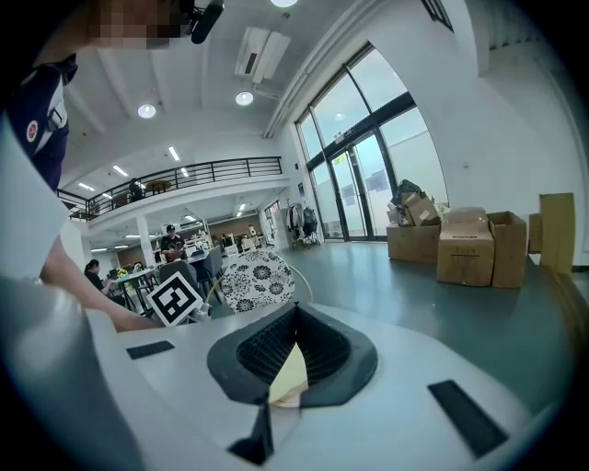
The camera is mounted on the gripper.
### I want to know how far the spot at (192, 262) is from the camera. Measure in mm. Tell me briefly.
The spot at (192, 262) lies at roughly 1676 mm from the camera.

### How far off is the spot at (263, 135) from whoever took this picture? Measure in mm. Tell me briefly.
Along the camera's viewing axis, the spot at (263, 135) is 4987 mm out.

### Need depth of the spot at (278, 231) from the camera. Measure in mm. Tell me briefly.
The spot at (278, 231) sits 5760 mm from the camera.

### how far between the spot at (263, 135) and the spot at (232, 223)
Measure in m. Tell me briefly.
Between the spot at (263, 135) and the spot at (232, 223), the distance is 4.485 m.

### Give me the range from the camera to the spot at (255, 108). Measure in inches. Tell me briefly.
From the viewpoint of this photo, the spot at (255, 108) is 164.9 in away.

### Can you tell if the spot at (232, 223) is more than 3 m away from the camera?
yes

